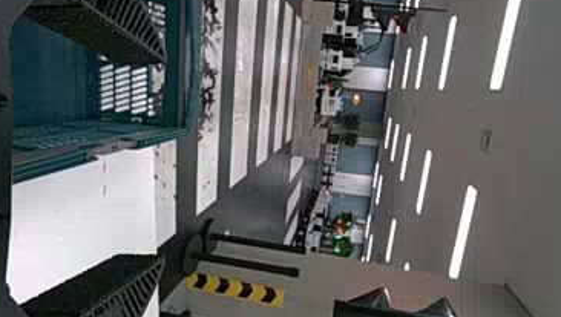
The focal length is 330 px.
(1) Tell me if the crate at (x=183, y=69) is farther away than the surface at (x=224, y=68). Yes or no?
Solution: No.
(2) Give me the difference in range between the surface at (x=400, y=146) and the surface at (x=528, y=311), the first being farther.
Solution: 662cm.
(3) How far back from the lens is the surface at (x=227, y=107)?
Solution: 307cm.
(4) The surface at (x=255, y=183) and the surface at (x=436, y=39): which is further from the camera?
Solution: The surface at (x=436, y=39).
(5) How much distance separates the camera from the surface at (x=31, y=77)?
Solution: 40cm.
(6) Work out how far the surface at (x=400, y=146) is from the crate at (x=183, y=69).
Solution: 937cm.
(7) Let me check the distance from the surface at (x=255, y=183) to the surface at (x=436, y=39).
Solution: 528cm.
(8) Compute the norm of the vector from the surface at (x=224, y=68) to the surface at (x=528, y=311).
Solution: 316cm.
